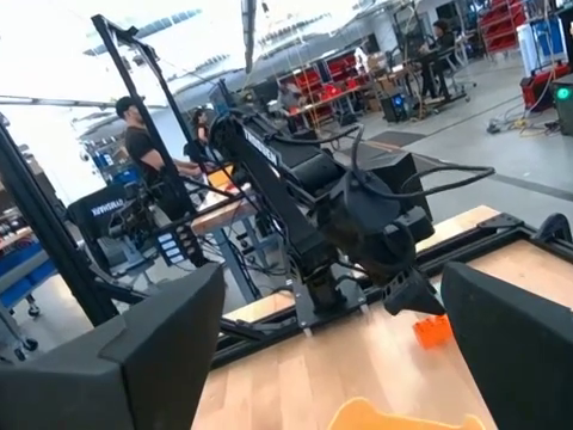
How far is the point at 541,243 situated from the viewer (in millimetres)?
606

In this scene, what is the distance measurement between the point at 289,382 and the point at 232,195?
4.810 ft

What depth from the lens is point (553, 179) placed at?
2666 mm

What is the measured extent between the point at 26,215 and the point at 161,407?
0.661 meters

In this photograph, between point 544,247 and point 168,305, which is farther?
point 544,247

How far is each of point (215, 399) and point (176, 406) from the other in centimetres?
60.7

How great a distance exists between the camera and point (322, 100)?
5593 mm

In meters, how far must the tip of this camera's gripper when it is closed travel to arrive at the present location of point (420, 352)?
0.481

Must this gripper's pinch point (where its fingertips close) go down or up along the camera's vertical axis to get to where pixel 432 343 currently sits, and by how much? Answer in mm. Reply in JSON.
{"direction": "down", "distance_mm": 161}

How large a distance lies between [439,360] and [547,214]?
2.275m

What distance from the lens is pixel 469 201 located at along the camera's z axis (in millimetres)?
2898

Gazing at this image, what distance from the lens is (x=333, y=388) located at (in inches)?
20.90

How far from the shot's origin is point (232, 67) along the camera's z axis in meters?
5.183

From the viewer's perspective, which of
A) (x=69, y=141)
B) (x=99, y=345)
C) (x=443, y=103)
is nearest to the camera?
(x=99, y=345)

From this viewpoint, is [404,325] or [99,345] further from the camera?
[404,325]

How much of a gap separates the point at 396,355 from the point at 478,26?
6.209m

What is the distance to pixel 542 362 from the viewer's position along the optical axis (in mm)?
66

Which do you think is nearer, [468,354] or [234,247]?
[468,354]

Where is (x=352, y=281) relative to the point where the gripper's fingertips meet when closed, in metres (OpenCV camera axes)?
(0.110, 0.107, 0.612)

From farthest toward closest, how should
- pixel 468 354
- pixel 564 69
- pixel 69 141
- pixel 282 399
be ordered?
pixel 69 141, pixel 564 69, pixel 282 399, pixel 468 354

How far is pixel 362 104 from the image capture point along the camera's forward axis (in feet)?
19.663

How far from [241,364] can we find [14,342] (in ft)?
12.761

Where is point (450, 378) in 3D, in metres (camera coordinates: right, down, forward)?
(0.202, 0.201, 0.464)

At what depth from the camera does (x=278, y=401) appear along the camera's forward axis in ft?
1.818

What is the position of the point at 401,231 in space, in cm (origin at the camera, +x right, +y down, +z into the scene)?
(13.7, 1.9, 45.2)

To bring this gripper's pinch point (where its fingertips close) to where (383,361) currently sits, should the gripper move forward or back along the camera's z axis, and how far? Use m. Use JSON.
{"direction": "forward", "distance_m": 0.431}

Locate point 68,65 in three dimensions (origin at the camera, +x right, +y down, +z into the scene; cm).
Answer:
(-254.1, -175.2, 455.5)
